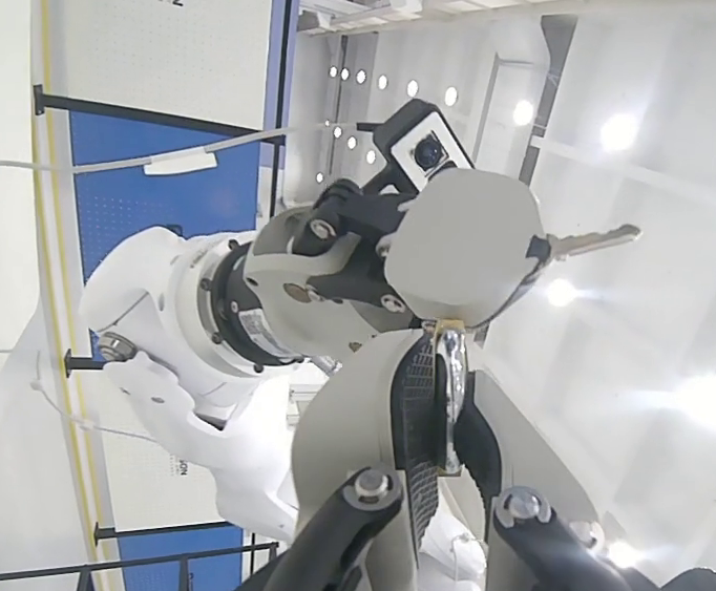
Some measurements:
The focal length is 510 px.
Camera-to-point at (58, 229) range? 9ft
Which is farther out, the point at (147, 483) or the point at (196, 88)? The point at (147, 483)
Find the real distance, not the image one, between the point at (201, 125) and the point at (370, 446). 9ft
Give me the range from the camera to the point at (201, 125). 8ft
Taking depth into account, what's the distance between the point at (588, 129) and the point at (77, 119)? 12ft
